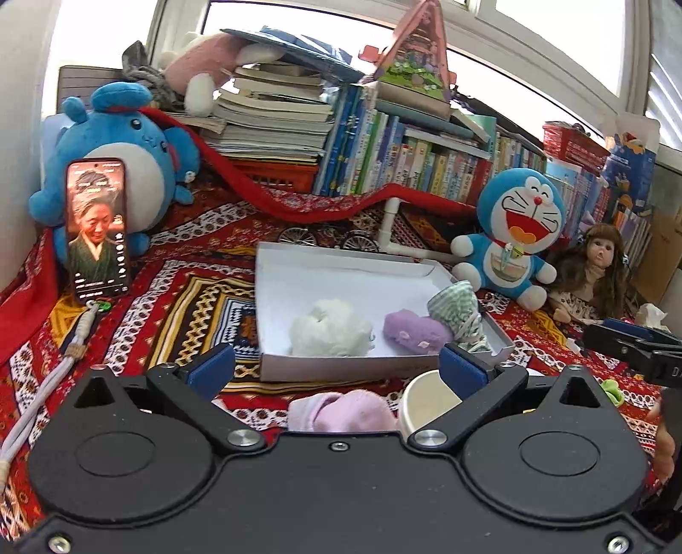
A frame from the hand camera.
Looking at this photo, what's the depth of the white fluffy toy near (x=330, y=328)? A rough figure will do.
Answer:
12 inches.
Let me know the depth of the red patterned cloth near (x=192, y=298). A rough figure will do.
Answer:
13 inches.
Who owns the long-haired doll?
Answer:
The photo can't show who owns the doll.
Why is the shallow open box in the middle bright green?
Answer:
It isn't green; it's white.
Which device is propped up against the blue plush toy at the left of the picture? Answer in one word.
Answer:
Phone
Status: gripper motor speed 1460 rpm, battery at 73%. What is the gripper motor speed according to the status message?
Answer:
The gripper motor speed is 1460 rpm.
